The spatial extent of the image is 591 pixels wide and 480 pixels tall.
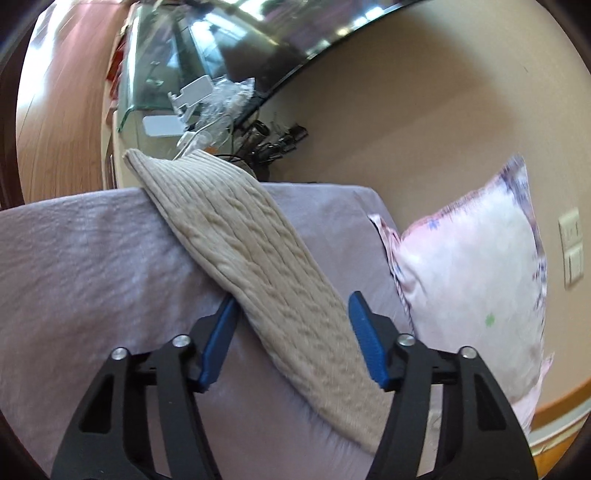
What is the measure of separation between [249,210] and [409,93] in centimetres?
60.0

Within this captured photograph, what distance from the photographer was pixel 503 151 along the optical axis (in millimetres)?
403

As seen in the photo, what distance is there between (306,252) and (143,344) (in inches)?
5.26

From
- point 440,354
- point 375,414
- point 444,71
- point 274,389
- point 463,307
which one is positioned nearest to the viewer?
point 440,354

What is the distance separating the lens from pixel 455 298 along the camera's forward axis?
0.330 metres

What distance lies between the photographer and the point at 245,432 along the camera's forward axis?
106 mm

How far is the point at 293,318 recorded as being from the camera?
0.157 meters

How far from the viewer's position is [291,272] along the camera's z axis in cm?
17.3

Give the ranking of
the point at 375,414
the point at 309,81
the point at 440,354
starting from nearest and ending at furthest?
the point at 440,354, the point at 375,414, the point at 309,81

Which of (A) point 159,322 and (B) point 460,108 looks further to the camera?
(B) point 460,108

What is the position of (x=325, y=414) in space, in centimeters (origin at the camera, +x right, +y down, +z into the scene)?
(1.4, 11.7, 14.6)

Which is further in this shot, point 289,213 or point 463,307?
point 463,307

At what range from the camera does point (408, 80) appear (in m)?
0.504

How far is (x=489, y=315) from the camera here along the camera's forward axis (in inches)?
11.94

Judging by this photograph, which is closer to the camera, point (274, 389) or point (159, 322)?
point (159, 322)

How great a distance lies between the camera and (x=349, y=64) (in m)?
0.579

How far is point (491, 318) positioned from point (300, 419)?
0.344 metres

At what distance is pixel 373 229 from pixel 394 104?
0.419 m

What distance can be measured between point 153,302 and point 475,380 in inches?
5.28

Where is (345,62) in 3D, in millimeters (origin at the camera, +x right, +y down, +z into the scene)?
(122, -559, 586)

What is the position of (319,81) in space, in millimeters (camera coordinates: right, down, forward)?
(46, -513, 639)

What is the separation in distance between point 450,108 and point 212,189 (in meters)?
0.607

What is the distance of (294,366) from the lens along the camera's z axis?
141mm
